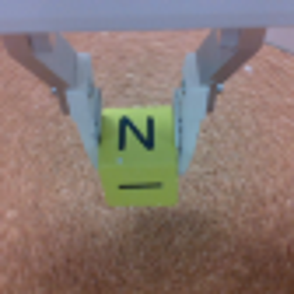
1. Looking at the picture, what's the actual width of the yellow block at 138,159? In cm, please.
3.5 cm
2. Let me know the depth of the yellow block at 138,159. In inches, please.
6.4 in
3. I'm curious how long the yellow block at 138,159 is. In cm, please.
4.9 cm
